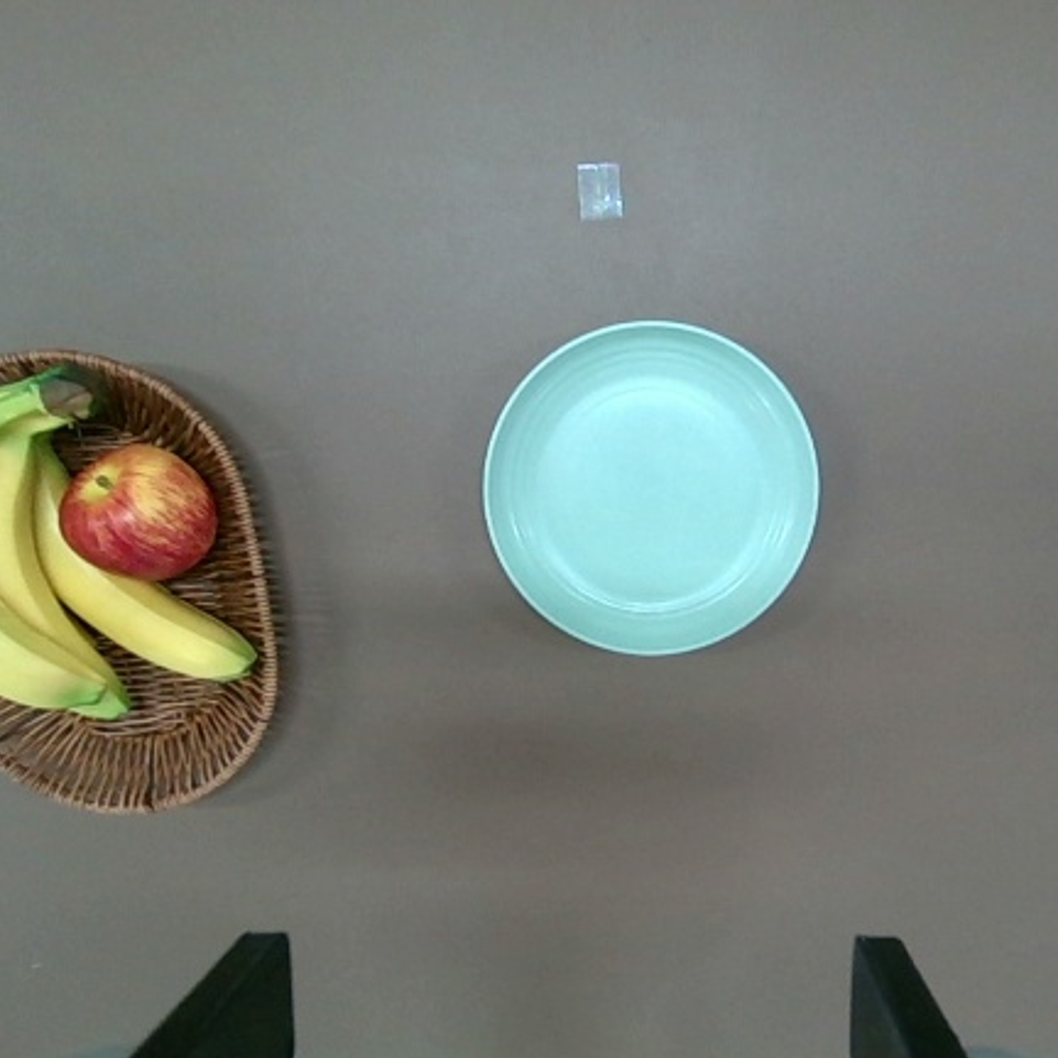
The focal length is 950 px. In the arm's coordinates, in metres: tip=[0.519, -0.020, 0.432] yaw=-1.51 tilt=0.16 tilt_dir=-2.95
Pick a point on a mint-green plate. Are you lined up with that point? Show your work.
Mint-green plate: at (652, 486)
Where the gripper would land: (601, 525)
Gap right in the image ≈ 0.031 m
Gap up in the image ≈ 0.023 m
Image right, in the arm's axes = (cos(yaw), sin(yaw)) = (cos(-1.51), sin(-1.51)) = (0.061, -0.998)
Image up, in the arm's axes = (-sin(yaw), cos(yaw)) = (0.998, 0.061)
Move = gap right * image right + gap up * image up = 0.031 * (0.061, -0.998) + 0.023 * (0.998, 0.061) = (0.025, -0.030) m
Goal = tip + move = (0.519, -0.020) + (0.025, -0.030) = (0.544, -0.050) m
Distance to move = sqrt(0.025^2 + (-0.030)^2) = 0.039 m
Lined up (within 0.02 m)? 0.039 >= 0.02, so no
